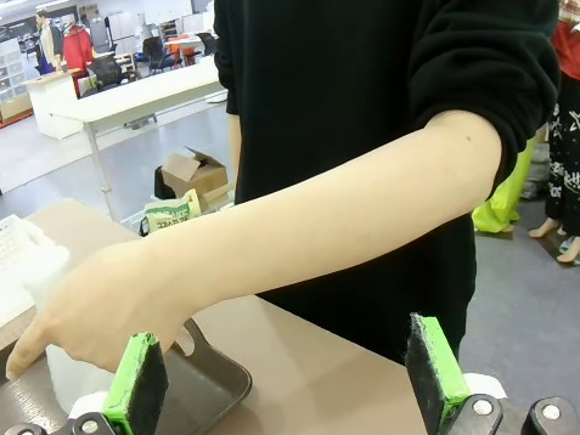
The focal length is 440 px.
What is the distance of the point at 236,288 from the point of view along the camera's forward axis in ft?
0.893

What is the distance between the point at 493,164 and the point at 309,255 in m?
0.156

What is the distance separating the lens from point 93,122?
165.4 cm

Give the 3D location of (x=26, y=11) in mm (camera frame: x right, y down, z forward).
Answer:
(-3799, -3049, 5096)

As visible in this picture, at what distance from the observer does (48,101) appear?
4.523 metres

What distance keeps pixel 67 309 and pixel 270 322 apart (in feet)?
0.964

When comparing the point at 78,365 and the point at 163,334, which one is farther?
the point at 78,365

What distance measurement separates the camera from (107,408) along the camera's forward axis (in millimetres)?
96

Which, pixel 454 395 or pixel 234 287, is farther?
pixel 234 287

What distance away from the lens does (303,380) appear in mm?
426

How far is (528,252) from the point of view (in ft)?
6.390

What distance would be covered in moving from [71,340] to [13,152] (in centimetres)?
543.7

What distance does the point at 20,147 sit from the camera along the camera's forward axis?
4728 mm

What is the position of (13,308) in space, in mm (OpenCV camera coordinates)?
(-403, 129, 545)

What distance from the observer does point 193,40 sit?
600.1 centimetres

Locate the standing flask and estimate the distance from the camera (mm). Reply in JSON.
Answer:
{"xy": [77, 383], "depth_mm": 353}

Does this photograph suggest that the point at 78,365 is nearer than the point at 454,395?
No

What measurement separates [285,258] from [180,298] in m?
0.069
